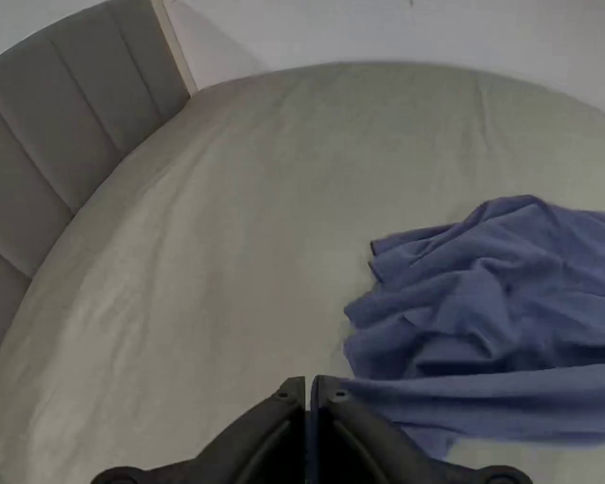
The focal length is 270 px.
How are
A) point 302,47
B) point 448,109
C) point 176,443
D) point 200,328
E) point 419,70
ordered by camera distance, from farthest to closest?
point 302,47 → point 419,70 → point 448,109 → point 200,328 → point 176,443

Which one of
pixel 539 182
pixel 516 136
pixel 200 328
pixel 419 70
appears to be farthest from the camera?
pixel 419 70

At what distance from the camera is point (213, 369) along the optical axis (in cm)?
16.2

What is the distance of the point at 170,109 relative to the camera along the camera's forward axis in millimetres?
585

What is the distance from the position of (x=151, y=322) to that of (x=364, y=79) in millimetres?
518

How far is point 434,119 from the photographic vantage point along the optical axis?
12.30 inches

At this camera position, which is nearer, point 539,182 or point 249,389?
point 249,389

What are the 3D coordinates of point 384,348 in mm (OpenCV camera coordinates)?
(46, 60, 139)

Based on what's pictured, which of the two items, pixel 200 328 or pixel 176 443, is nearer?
pixel 176 443

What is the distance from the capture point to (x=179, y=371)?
16.4 cm

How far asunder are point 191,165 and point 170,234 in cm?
13.1

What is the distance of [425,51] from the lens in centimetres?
48.2

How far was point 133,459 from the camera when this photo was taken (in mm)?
123

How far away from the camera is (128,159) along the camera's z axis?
1.496ft

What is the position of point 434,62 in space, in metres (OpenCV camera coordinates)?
(0.300, -0.428, 0.492)

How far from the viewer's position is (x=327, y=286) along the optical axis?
18.6cm

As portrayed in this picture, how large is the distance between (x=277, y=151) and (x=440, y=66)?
0.479 metres

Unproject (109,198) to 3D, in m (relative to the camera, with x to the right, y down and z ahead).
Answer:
(-0.315, -0.078, 0.367)

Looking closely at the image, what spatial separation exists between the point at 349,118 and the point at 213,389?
35.0 cm

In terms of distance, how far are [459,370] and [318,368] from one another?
0.083 meters

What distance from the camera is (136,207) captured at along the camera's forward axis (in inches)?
12.51

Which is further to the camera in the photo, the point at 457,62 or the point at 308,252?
the point at 457,62

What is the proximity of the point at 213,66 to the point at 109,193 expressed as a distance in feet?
1.579
